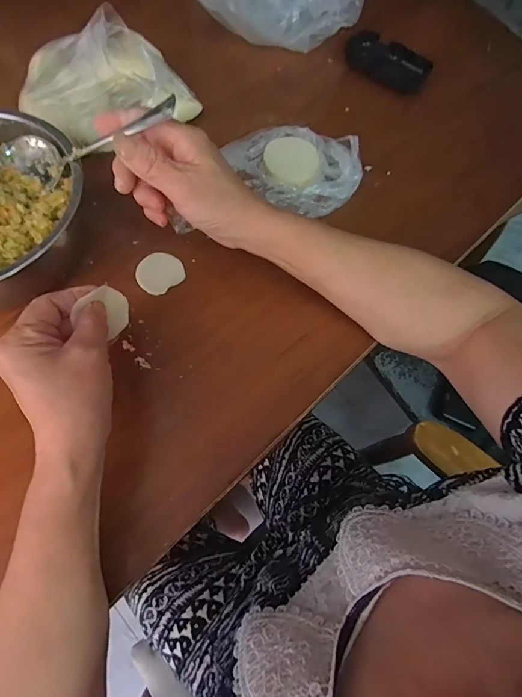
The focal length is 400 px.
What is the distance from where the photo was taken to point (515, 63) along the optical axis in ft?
1.750

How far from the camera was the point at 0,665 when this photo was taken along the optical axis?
0.222 metres

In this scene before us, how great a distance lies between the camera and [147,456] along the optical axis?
327 mm

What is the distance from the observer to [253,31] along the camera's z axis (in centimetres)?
50.0

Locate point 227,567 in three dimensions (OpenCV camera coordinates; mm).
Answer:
(-47, 301, 550)

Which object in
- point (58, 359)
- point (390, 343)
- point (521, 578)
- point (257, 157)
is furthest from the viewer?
point (257, 157)

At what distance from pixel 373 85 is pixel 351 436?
0.917 metres

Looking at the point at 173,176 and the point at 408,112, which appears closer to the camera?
the point at 173,176

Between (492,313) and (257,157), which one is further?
(257,157)

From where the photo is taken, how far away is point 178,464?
32.7 cm

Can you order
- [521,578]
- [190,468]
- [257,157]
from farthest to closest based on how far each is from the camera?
1. [257,157]
2. [190,468]
3. [521,578]

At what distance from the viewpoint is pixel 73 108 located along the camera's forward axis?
420 mm

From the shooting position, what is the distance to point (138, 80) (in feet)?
1.336

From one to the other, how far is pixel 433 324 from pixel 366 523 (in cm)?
16.9

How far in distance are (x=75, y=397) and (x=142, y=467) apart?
0.099 metres

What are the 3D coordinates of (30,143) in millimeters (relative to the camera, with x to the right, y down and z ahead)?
(-202, -179, 350)

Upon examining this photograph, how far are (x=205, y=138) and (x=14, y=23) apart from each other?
29.43 inches

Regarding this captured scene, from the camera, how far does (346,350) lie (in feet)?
1.200

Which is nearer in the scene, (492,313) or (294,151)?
(492,313)

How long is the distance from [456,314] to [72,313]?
29.7 centimetres

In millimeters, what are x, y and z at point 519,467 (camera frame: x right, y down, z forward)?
(169, 78, 262)

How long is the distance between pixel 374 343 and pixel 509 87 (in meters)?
0.430

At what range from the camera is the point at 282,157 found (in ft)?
1.419
